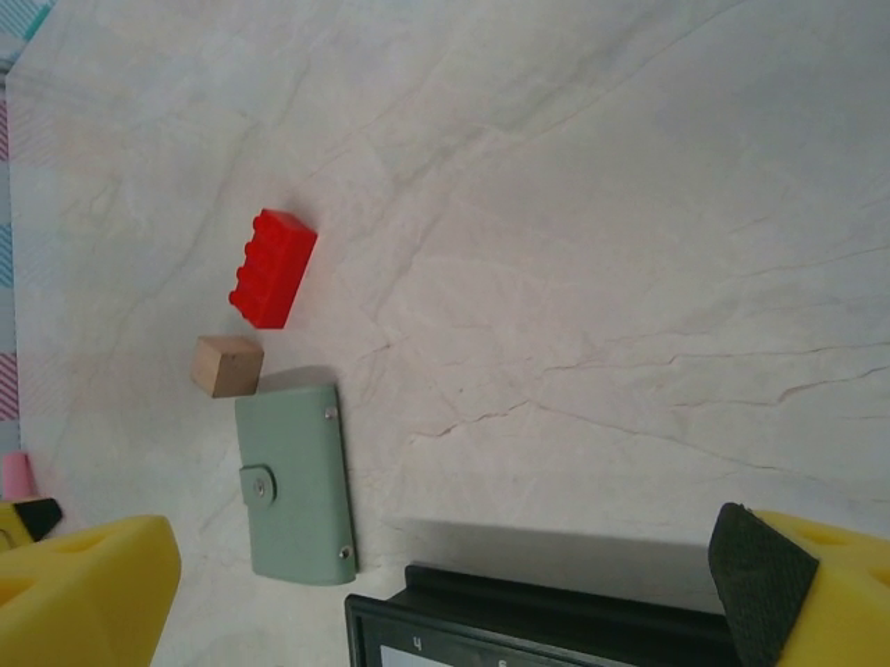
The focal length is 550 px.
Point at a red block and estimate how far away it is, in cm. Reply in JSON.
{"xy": [280, 249], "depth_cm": 30.2}
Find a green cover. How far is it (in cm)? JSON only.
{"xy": [295, 493], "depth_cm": 30.3}
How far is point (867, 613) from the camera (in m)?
0.06
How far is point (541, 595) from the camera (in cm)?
21.9
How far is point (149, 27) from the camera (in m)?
0.44
